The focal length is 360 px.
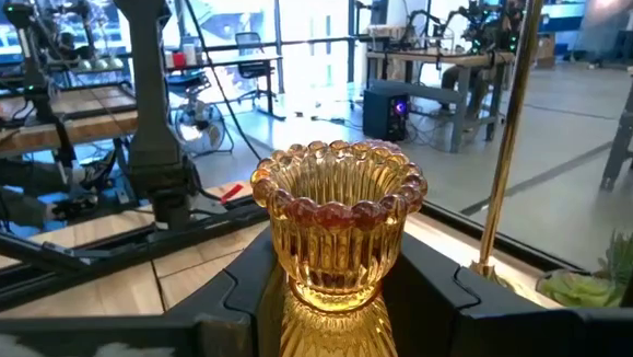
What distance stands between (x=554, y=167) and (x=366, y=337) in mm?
3405

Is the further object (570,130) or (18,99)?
(570,130)

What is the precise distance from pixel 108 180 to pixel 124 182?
86mm

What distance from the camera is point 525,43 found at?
6.32 inches

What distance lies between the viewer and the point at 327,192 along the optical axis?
0.097 meters

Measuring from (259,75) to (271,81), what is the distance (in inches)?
8.82

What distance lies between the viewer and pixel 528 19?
159 mm

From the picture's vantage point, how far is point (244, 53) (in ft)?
15.800

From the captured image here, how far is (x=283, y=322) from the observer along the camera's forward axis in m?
0.087

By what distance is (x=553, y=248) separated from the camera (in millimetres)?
1927

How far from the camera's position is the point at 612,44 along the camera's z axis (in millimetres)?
4942

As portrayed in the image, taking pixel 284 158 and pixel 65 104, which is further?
pixel 65 104

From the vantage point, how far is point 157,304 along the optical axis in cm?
41.9

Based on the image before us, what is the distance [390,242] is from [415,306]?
0.60 inches

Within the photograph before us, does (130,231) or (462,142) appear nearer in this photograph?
(130,231)

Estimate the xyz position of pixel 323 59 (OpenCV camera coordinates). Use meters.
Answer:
(0.089, -1.690, 5.088)

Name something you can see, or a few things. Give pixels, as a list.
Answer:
- amber glass holder [338, 233]

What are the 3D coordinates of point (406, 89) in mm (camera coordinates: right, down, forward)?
(881, -878, 3547)
